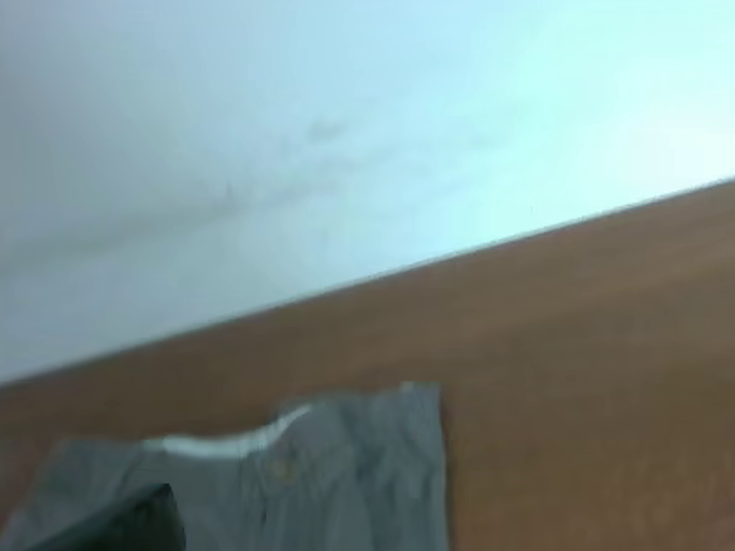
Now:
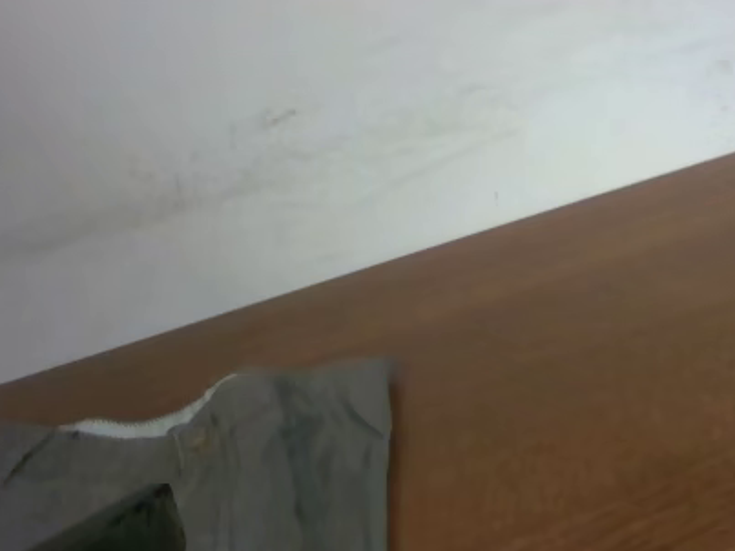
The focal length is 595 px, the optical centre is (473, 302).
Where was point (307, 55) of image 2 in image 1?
[360, 71]
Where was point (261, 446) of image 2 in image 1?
[341, 484]
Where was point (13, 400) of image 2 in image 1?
[77, 385]
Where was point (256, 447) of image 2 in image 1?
[336, 486]
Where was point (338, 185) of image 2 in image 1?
[382, 193]
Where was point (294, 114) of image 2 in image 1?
[344, 126]
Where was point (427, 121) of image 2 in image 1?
[472, 135]
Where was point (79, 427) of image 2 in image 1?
[165, 445]
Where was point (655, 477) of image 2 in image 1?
[681, 528]
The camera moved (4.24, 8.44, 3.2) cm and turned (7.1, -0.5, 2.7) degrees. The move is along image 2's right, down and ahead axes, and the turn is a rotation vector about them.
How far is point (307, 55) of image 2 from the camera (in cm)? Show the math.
In image 1: (360, 71)
Lens distortion: small
Without the rotation = (360, 71) rotated by (-7.1, 0.5, -2.7) degrees = (361, 158)
Parallax in y = 158 - 55 = 103 px
Pixels from centre = 158 - 302 = -144 px
Depth = (focal length * move down - pixels from centre * move ahead) / parallax = (595 * 8.44 - (-144) * 3.2) / 103 = (5021.8 - (-460.8)) / 103 = 5482.6 / 103 = 53.2 cm
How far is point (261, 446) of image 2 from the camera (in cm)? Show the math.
In image 1: (341, 484)
Lens distortion: small
Without the rotation = (341, 484) rotated by (-7.1, 0.5, -2.7) degrees = (351, 574)
Parallax in y = 574 - 446 = 128 px
Pixels from centre = 574 - 302 = 272 px
Depth = (focal length * move down - pixels from centre * move ahead) / parallax = (595 * 8.44 - 272 * 3.2) / 128 = (5021.8 - 870.4) / 128 = 4151.4 / 128 = 32.4 cm
